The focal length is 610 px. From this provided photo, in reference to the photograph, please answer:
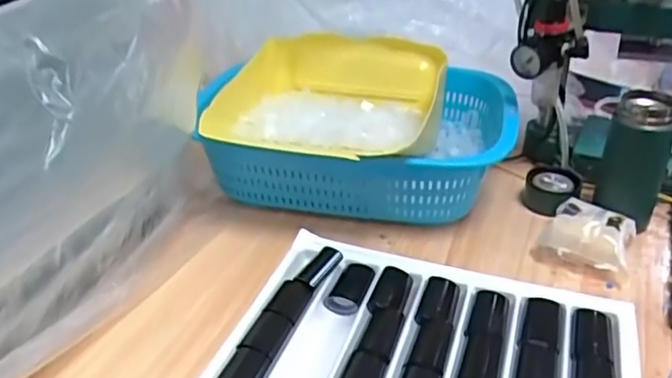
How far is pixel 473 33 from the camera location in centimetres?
82.3

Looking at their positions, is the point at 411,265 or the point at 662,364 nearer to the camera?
the point at 662,364

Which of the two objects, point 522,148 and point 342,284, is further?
point 522,148

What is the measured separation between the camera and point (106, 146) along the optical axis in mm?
436

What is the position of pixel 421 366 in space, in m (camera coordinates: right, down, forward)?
(0.070, 0.145, 0.501)

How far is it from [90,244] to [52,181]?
0.169m

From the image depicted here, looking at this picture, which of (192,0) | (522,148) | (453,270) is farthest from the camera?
(192,0)

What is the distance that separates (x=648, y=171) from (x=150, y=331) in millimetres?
599

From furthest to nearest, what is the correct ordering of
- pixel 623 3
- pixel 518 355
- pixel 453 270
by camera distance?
1. pixel 623 3
2. pixel 453 270
3. pixel 518 355

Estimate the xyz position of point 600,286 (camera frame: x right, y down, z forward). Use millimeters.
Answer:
(266, 99, 617)

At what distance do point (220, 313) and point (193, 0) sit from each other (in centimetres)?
76.6

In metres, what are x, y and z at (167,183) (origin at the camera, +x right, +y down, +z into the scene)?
(-0.189, -0.006, 0.686)

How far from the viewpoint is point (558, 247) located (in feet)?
2.083

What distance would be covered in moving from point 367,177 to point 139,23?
284mm

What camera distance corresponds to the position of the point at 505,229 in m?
0.727

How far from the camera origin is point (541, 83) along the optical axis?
74.3 cm

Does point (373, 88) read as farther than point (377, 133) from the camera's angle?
Yes

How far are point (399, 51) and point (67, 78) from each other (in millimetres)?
538

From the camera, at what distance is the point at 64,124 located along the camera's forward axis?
1.264ft

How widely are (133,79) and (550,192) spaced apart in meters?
0.488

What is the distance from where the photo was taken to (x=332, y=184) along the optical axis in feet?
2.221

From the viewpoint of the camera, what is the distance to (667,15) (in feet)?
2.224

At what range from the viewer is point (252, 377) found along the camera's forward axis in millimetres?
504
